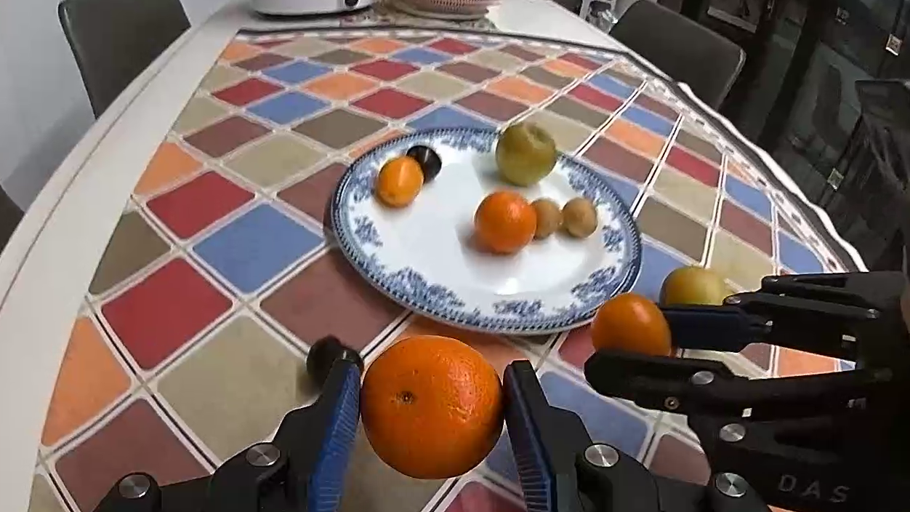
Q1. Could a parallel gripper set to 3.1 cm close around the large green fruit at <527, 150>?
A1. Nope.

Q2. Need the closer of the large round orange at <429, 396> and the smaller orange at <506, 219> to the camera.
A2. The large round orange.

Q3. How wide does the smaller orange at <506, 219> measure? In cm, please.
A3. 3.9 cm.

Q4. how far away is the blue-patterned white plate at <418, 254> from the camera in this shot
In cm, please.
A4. 27.9 cm.

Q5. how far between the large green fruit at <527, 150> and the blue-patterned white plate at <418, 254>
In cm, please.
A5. 12.0 cm.

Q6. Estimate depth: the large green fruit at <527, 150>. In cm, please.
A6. 32.2 cm.

